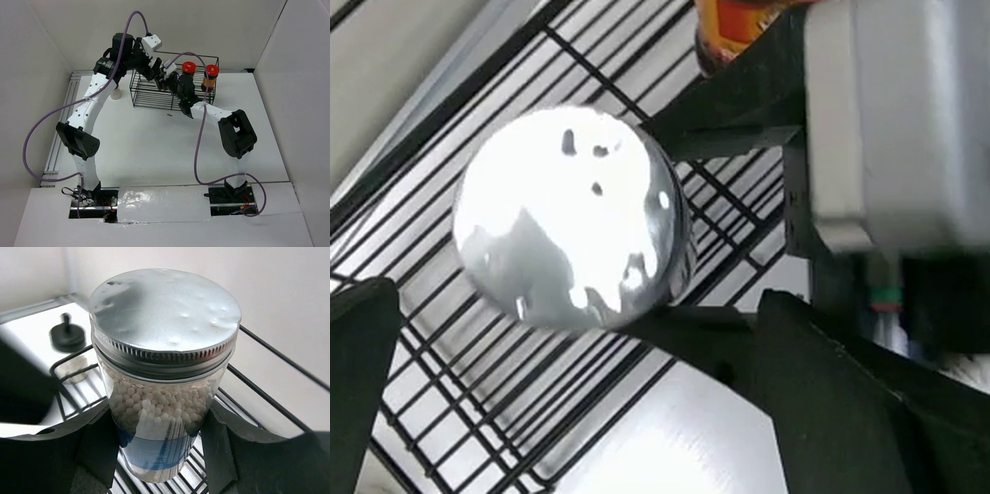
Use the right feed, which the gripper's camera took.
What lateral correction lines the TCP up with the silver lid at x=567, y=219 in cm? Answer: Left: 0.2 centimetres.
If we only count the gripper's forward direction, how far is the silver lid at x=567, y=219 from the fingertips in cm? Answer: Approx. 2.1 centimetres.
